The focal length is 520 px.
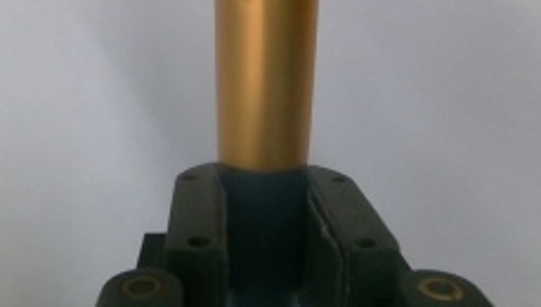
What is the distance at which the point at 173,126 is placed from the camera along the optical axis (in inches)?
6.66

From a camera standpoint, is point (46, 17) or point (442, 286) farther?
point (46, 17)

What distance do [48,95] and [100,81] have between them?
1.8cm

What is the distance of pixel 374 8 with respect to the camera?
18.8cm

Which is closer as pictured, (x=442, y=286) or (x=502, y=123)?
(x=442, y=286)

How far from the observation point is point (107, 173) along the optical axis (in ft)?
0.534

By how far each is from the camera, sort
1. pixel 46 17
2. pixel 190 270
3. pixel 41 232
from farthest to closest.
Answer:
1. pixel 46 17
2. pixel 41 232
3. pixel 190 270

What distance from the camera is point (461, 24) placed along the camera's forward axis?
0.190 meters

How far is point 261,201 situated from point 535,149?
0.128 meters

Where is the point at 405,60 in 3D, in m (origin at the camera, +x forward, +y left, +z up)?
(0.184, -0.046, 0.032)

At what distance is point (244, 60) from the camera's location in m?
0.074

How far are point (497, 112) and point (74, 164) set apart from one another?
0.466ft

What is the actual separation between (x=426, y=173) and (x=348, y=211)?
0.096 metres

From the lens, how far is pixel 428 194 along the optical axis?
0.171 meters

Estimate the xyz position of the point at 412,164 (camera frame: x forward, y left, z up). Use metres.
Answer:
(0.174, -0.046, -0.004)

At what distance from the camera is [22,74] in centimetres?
16.9

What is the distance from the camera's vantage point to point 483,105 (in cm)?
18.2

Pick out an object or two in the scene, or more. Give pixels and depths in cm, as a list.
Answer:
- gold ferrule (265, 24): 7.3 cm
